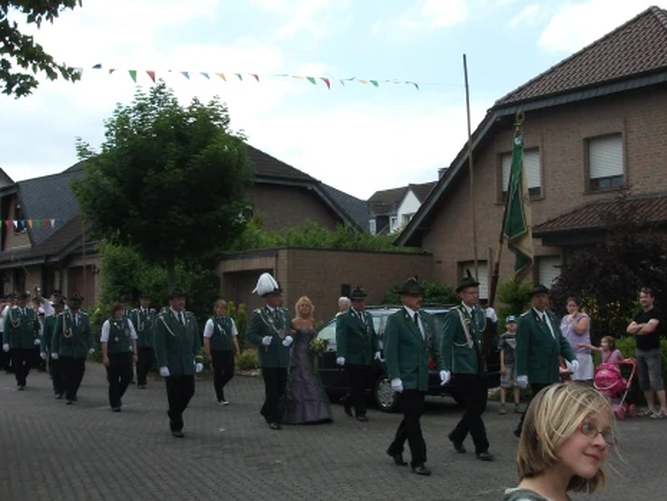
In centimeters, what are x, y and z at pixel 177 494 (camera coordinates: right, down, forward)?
(-147, 229, 898)

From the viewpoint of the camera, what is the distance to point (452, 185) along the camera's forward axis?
28.7m

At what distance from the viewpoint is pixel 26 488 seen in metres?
9.35

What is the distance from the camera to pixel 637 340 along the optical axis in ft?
48.2

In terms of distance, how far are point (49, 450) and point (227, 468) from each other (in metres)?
2.74

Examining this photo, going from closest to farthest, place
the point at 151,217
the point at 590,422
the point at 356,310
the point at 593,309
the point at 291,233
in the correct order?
1. the point at 590,422
2. the point at 356,310
3. the point at 593,309
4. the point at 151,217
5. the point at 291,233

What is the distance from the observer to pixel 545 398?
122 inches

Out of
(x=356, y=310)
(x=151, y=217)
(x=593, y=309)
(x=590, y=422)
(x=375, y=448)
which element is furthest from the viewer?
(x=151, y=217)

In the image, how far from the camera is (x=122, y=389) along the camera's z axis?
16.3 meters

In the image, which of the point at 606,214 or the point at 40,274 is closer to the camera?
the point at 606,214

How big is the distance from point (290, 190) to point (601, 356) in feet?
78.0

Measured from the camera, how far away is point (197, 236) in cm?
2318

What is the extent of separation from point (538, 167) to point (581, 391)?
2425cm

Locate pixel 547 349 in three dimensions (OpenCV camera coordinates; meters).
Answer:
(2.55, 1.19, 11.75)

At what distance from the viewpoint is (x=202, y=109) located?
23.7 meters

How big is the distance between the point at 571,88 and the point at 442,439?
593 inches

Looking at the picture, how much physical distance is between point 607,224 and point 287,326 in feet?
23.5

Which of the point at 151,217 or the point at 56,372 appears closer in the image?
the point at 56,372

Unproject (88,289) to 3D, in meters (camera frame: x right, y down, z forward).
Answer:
(-9.17, 1.45, 35.66)

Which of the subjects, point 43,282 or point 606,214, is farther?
point 43,282

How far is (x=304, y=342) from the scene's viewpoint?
14951 mm

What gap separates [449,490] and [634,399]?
728cm

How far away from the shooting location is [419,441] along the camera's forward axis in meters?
10.0
